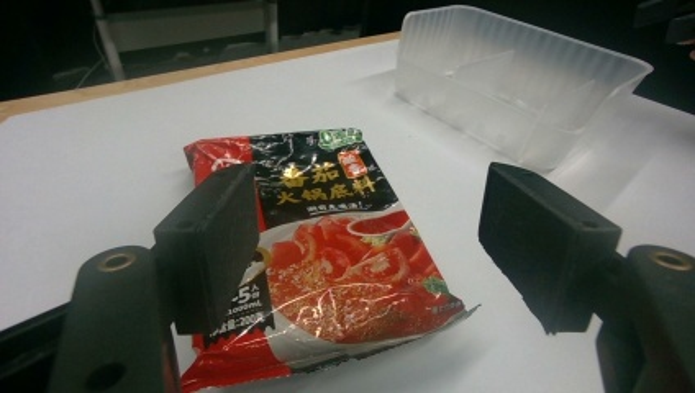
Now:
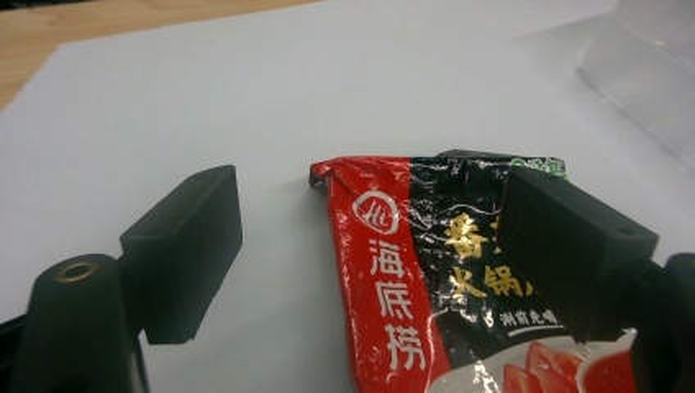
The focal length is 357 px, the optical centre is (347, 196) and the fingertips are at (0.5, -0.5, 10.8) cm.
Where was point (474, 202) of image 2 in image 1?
[298, 159]
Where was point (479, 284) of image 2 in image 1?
[297, 197]
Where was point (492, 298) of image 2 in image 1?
[304, 201]
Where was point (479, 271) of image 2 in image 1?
[299, 192]
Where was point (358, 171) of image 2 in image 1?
[214, 146]
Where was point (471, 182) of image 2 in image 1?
[294, 147]
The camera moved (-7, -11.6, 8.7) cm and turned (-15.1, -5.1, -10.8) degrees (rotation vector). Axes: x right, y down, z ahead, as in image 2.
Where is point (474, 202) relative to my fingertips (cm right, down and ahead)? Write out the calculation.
Same point in image 1: (298, 159)
Lens distortion: small
Corrected for the turn = (298, 159) rotated by (15.1, 5.1, 10.8) degrees = (345, 54)
Disparity in y = 54 - 202 = -148 px
Pixels from centre = 54 - 196 = -142 px
Depth = (focal length * move down - pixels from centre * move ahead) / disparity = (357 * (-11.6) - (-142) * 8.7) / (-148) = (-4141.2 - (-1235.4)) / (-148) = -2905.8 / (-148) = 19.6 cm
Right of the camera = (x - centre x) * depth / focal length = (474 - 347) * 19.6 / 357 = 7.0 cm
Down from the camera = (y - centre y) * depth / focal length = (202 - 196) * 19.6 / 357 = 0.3 cm
From the fingertips = (right, down, depth) - fingertips = (7.0, 0.3, 19.6) - (0.5, -0.5, 10.8) = (6.5, 0.8, 8.8) cm
If I closed now, would that point be between the fingertips? no
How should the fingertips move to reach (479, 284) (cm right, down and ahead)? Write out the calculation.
Same point in image 1: (297, 197)
Lens distortion: small
Corrected for the turn = (297, 197) rotated by (15.1, 5.1, 10.8) degrees = (338, 95)
Disparity in y = 95 - 284 = -189 px
Pixels from centre = 95 - 196 = -101 px
Depth = (focal length * move down - pixels from centre * move ahead) / disparity = (357 * (-11.6) - (-101) * 8.7) / (-189) = (-4141.2 - (-878.7)) / (-189) = -3262.5 / (-189) = 17.3 cm
Right of the camera = (x - centre x) * depth / focal length = (479 - 347) * 17.3 / 357 = 6.4 cm
Down from the camera = (y - centre y) * depth / focal length = (284 - 196) * 17.3 / 357 = 4.3 cm
From the fingertips = (right, down, depth) - fingertips = (6.4, 4.3, 17.3) - (0.5, -0.5, 10.8) = (5.9, 4.8, 6.5) cm
If I closed now, would that point be between the fingertips? no
